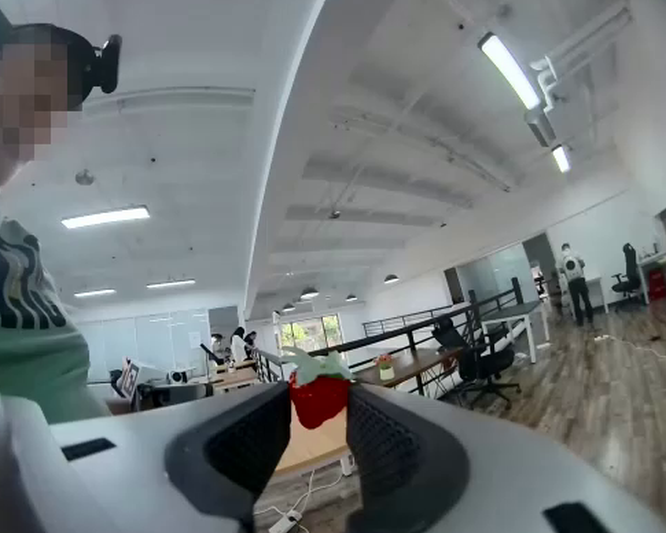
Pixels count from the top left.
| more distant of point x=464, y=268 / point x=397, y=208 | point x=464, y=268 |
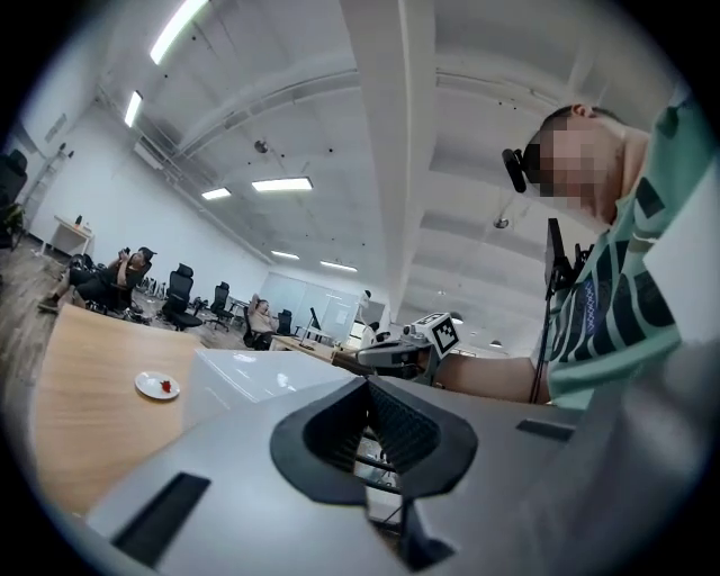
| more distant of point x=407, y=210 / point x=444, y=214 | point x=444, y=214 |
